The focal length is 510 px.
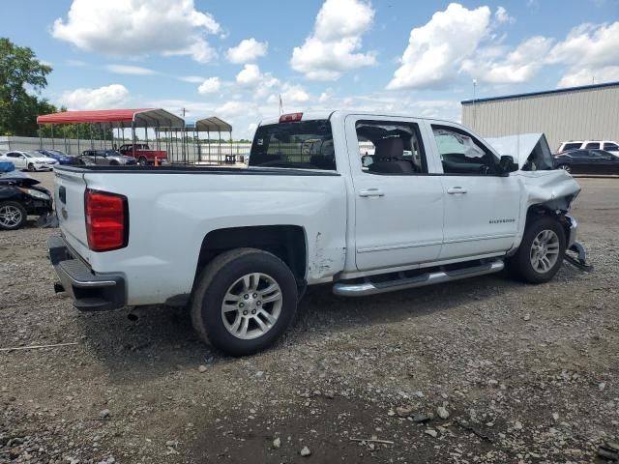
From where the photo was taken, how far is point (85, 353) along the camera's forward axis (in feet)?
12.9

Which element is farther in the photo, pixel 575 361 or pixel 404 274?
pixel 404 274

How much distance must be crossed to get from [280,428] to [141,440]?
2.54ft

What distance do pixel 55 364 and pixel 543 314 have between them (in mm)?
4264

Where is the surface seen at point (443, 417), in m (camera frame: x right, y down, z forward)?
(0.81, 1.11, 3.07)

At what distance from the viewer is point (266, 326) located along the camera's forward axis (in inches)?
154

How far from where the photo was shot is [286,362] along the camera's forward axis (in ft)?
12.5

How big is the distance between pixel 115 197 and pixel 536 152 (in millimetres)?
5008

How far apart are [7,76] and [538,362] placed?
66.1 m

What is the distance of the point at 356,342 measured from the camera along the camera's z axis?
13.7 feet

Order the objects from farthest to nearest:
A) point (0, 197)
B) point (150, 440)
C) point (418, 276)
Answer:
1. point (0, 197)
2. point (418, 276)
3. point (150, 440)

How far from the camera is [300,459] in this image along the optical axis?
2.68 metres

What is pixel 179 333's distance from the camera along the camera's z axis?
4.33 m

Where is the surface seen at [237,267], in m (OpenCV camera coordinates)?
(-0.52, 0.25, 3.67)

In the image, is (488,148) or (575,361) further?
(488,148)

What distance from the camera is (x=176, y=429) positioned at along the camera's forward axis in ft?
9.60

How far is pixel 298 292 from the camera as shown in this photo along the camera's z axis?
415 cm

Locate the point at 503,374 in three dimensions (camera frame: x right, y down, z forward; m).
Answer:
(1.37, 1.01, 3.62)

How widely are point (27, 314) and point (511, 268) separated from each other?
5.10 metres

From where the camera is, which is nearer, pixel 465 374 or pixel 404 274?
pixel 465 374

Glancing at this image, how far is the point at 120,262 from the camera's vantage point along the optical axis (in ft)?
10.8

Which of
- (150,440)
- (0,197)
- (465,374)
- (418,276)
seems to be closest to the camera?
(150,440)

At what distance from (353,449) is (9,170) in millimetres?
11052
